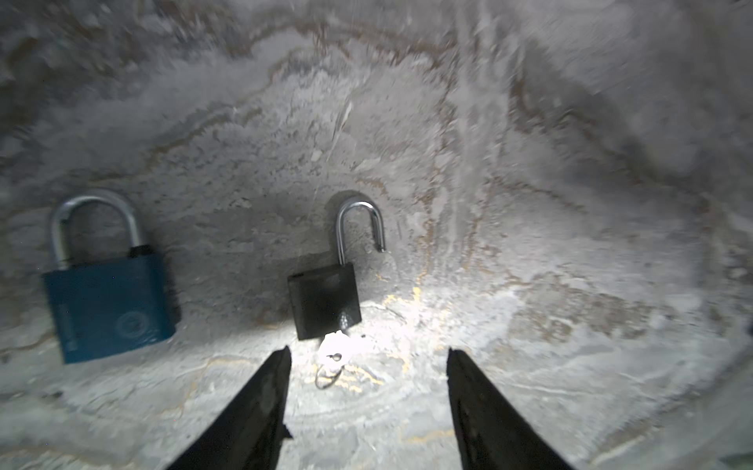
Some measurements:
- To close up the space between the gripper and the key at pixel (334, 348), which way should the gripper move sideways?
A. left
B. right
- A. left
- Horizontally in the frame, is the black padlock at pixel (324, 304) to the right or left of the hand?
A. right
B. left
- B. left
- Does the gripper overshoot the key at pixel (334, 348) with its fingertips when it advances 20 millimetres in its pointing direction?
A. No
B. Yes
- A. No
